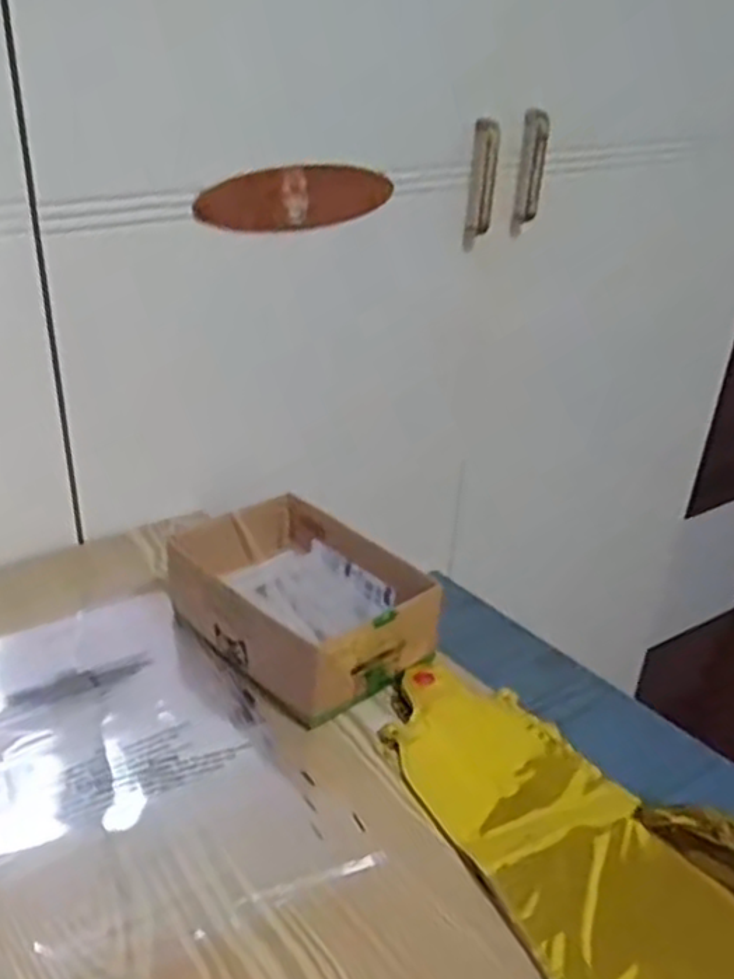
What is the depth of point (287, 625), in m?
0.65
